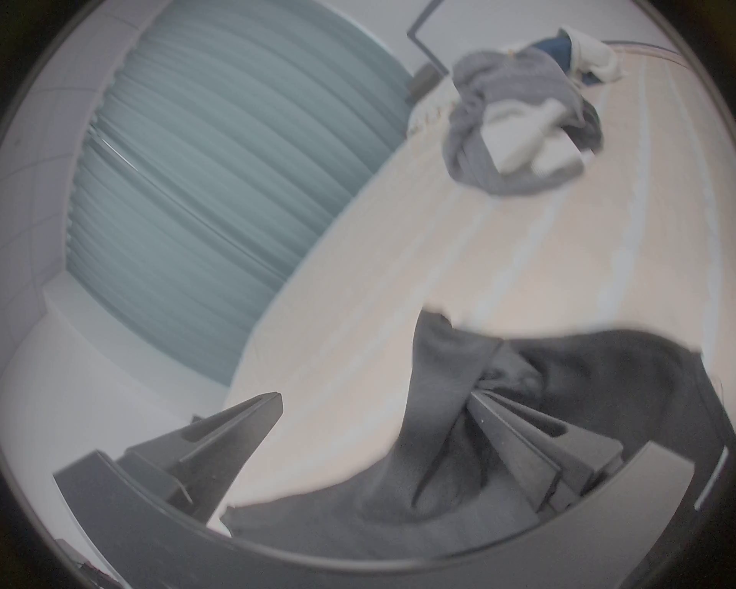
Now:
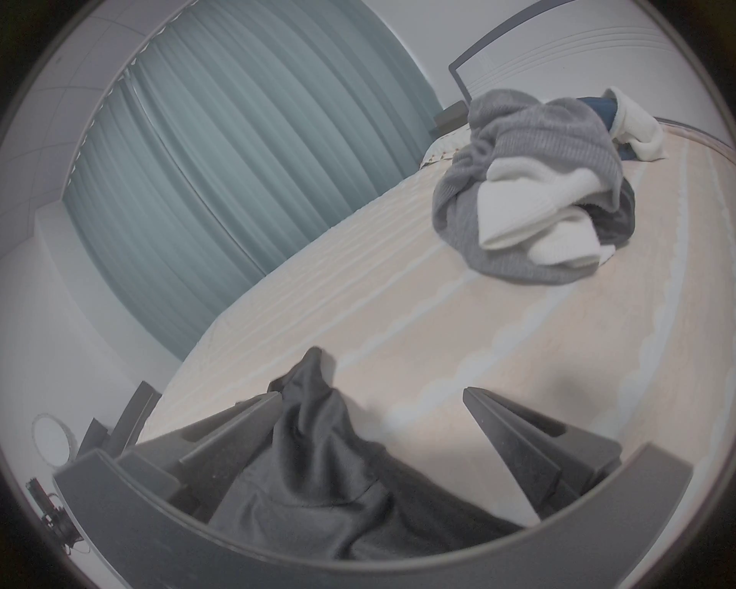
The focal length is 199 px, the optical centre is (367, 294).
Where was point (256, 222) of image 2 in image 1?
[264, 231]
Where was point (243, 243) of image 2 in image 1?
[256, 254]
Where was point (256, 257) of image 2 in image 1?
[272, 264]
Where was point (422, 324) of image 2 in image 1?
[470, 243]
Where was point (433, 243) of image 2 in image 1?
[452, 187]
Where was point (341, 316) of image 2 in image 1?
[393, 267]
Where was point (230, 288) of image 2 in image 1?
[255, 300]
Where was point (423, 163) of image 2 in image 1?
[409, 131]
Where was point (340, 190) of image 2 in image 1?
[335, 178]
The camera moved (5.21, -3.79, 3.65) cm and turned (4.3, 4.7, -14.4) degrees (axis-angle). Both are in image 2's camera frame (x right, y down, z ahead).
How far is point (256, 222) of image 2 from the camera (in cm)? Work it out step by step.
In image 1: (264, 231)
Lens distortion: too large to triangulate
Estimated depth ≈ 119.3 cm
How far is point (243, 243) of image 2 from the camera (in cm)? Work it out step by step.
In image 1: (256, 254)
Lens distortion: too large to triangulate
Estimated depth ≈ 124.2 cm
